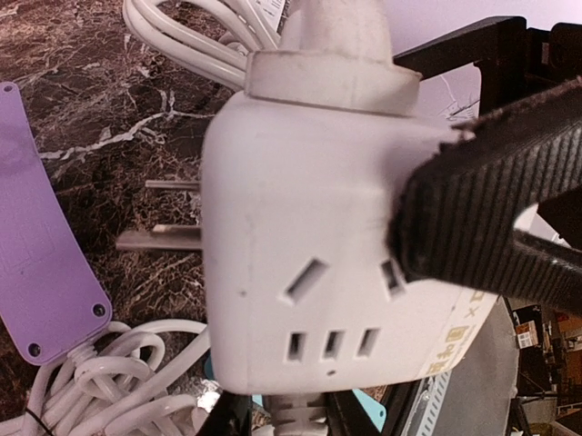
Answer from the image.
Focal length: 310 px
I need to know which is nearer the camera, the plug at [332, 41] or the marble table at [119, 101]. the plug
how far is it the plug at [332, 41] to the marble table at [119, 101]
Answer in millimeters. approximately 220mm
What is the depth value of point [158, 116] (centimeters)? approximately 22.3cm
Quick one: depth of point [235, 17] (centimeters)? approximately 12.3cm
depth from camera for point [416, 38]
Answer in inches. approximately 18.5in
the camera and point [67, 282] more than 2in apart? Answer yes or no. yes
